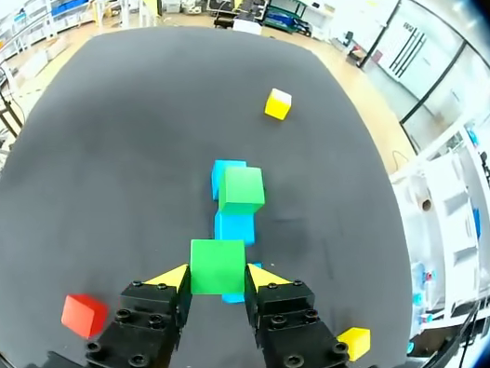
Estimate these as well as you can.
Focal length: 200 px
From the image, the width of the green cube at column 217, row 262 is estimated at 0.03m.
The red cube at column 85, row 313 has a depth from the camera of 0.11m.
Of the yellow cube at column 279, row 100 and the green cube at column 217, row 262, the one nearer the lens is the green cube.
